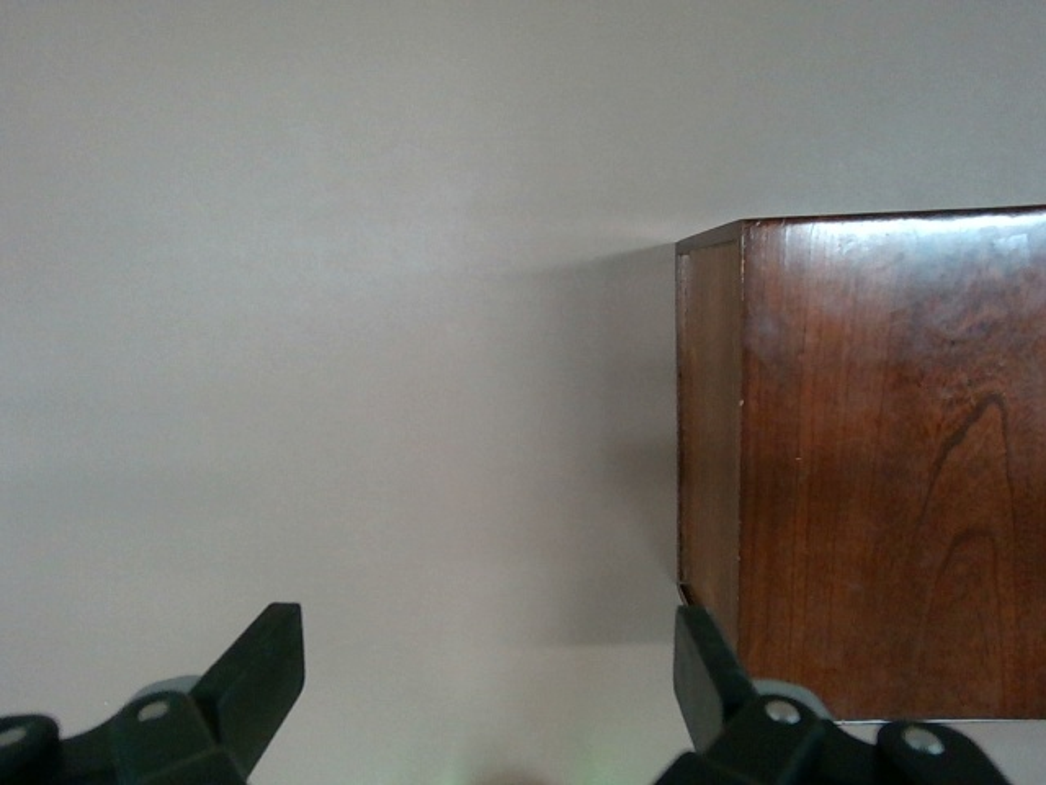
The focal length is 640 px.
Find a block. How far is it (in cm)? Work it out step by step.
Pixel: (862, 352)
Edges: (861, 216), (861, 717)
Apparent size = 717 - 216 = 501 px
Physical size ~ 33.5 cm
Distance from the camera = focal length * physical size / apparent size = 640 * 33.5 / 501 = 42.8 cm
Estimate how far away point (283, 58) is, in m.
0.576
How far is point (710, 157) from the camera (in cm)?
57.7
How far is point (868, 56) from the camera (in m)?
0.558
